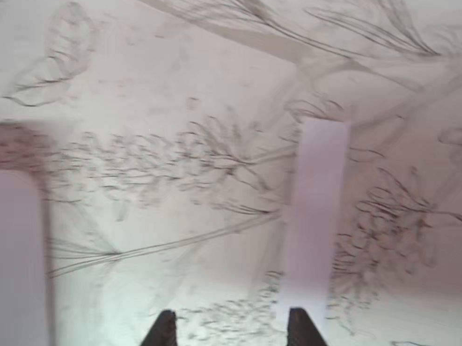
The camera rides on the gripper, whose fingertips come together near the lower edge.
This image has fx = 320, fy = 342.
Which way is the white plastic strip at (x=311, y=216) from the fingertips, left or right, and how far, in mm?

Right 40 mm

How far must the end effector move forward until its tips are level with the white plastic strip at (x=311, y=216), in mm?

67 mm

